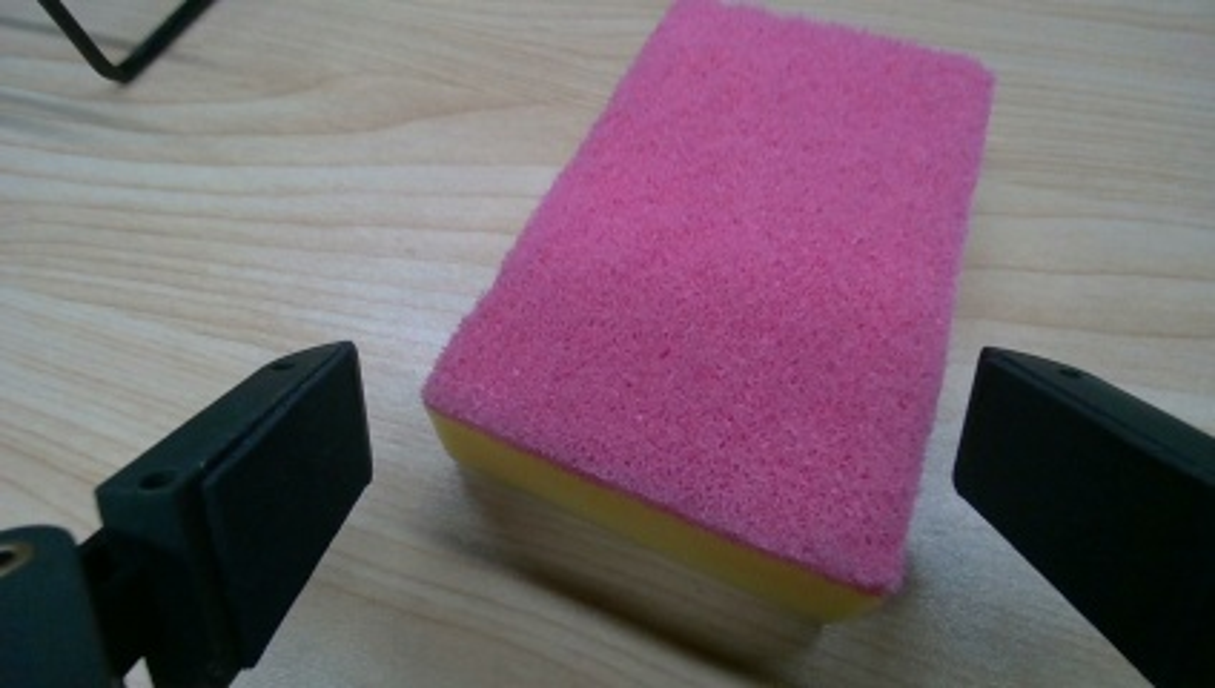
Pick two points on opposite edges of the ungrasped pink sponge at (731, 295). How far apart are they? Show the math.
Actual span ~ 6.4 cm
Opposite edges: (519, 240), (943, 350)
Span in pixels = sqrt((943 - 519)**2 + (350 - 240)**2) = 438 px
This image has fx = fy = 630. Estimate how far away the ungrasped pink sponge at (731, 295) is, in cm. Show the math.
Distance = focal length * actual span / span in pixels = 630 * 6.4 / 438 = 9.2 cm
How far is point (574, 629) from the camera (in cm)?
10.0
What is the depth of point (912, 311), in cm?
8.8
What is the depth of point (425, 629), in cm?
10.1
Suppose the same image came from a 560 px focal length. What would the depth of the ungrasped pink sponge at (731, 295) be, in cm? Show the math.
Distance = focal length * actual span / span in pixels = 560 * 6.4 / 438 = 8.2 cm
